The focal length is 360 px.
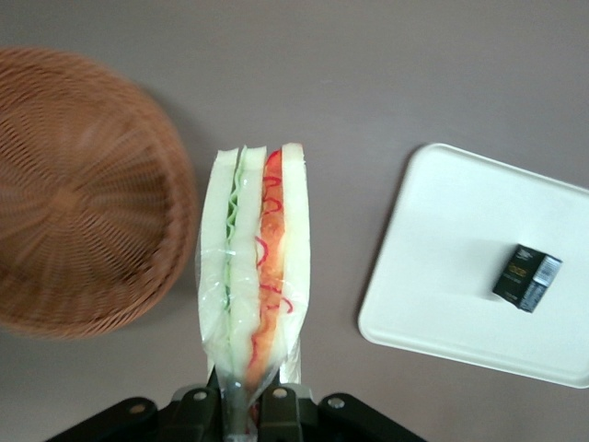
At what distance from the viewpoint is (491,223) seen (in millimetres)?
456

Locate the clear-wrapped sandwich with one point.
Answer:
(254, 262)

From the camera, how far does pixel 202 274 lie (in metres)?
0.136

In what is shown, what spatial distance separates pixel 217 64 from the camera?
0.394 meters

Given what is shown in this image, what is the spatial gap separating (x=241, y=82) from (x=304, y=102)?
0.242 feet

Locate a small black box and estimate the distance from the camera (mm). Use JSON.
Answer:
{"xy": [527, 277], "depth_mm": 428}

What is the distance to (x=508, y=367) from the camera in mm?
501

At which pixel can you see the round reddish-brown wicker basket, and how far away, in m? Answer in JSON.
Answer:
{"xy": [75, 194], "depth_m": 0.394}

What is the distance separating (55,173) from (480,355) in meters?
0.582

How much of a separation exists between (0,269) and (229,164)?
397 millimetres

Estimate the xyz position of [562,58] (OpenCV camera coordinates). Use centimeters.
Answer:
(31.5, -19.8, 42.2)

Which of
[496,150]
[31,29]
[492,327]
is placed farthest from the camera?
[492,327]

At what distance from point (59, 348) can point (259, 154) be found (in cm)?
44.0

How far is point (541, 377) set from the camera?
0.509 meters

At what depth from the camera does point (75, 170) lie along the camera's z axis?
1.277 feet

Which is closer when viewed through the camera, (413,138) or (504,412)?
(413,138)

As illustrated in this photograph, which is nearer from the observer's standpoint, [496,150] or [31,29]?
[31,29]

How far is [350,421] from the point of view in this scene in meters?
0.098

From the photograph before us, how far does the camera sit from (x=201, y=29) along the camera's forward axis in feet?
1.264

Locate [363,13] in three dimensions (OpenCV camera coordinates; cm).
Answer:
(7.5, -23.7, 39.6)

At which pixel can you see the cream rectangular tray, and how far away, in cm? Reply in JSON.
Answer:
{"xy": [451, 268], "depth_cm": 46.4}
